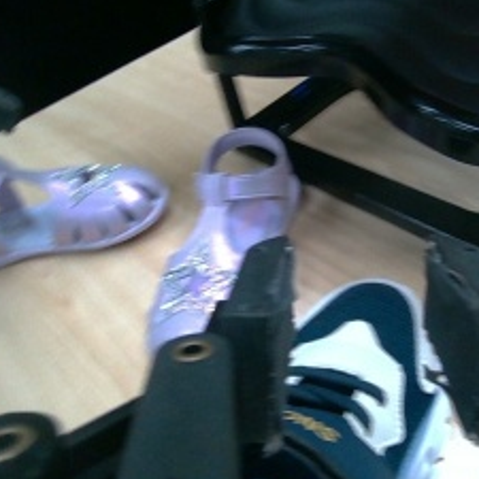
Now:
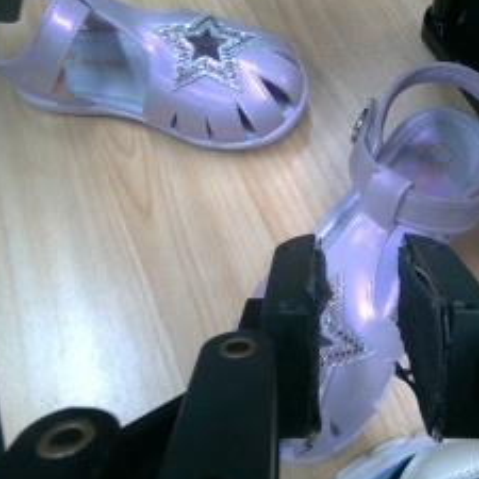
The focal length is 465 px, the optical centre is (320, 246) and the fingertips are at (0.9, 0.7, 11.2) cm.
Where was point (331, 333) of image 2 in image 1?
[207, 272]
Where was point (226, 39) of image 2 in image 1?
[101, 172]
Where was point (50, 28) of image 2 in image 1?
out of view
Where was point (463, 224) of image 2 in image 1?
[272, 190]
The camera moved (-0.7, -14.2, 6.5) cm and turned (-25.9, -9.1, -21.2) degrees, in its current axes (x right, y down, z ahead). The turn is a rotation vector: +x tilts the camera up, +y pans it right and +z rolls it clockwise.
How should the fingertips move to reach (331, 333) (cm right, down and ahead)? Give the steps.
Same point in image 1: (207, 272)
Lens distortion: small
Without the rotation = (207, 272) rotated by (25.9, 9.1, 21.2) degrees = (315, 25)
Disparity in y = 25 − 333 = -308 px
Pixels from centre = 25 − 246 = -221 px
Depth = (focal length × move down − pixels from centre × move ahead) / disparity = (465 × (-14.2) − (-221) × 6.5) / (-308) = (-6603 − (-1436.5)) / (-308) = -5166.5 / (-308) = 16.8 cm
Right of the camera = (x − centre x) × depth / focal length = (331 − 320) × 16.8 / 465 = 0.4 cm
Down from the camera = (y − centre y) × depth / focal length = (333 − 246) × 16.8 / 465 = 3.1 cm
Offset = (right, down, depth) − fingertips = (0.4, 3.1, 16.8) − (0.9, 0.7, 11.2) = (-0.5, 2.4, 5.6) cm
If I closed now, would that point be between the fingertips? no
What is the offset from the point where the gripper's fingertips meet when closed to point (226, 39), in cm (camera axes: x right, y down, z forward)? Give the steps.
Same point in image 1: (101, 172)
Lens distortion: small
Without the rotation = (101, 172) rotated by (25.9, 9.1, 21.2) degrees = (236, -143)
Disparity in y = -143 − 39 = -182 px
Pixels from centre = -143 − 246 = -389 px
Depth = (focal length × move down − pixels from centre × move ahead) / disparity = (465 × (-14.2) − (-389) × 6.5) / (-182) = (-6603 − (-2528.5)) / (-182) = -4074.5 / (-182) = 22.4 cm
Right of the camera = (x − centre x) × depth / focal length = (226 − 320) × 22.4 / 465 = -4.5 cm
Down from the camera = (y − centre y) × depth / focal length = (39 − 246) × 22.4 / 465 = -10.0 cm
Offset = (right, down, depth) − fingertips = (-4.5, -10.0, 22.4) − (0.9, 0.7, 11.2) = (-5.4, -10.7, 11.2) cm
If I closed now, would that point be between the fingertips? no
